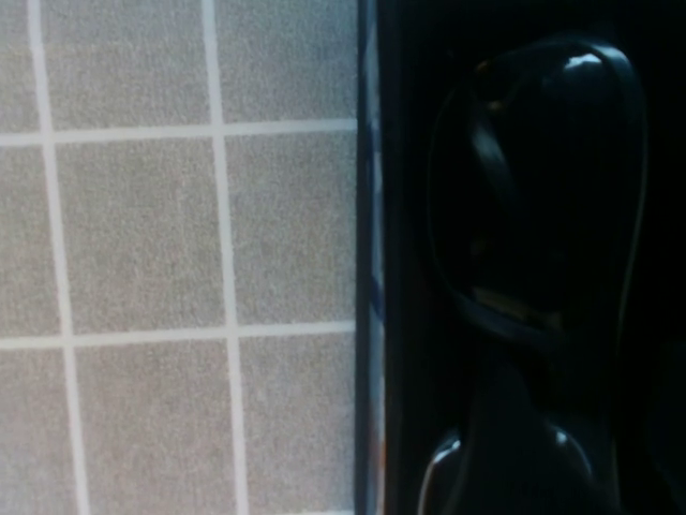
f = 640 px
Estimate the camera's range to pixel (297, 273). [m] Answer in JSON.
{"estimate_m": 0.155}
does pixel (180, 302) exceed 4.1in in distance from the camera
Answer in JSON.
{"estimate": true}
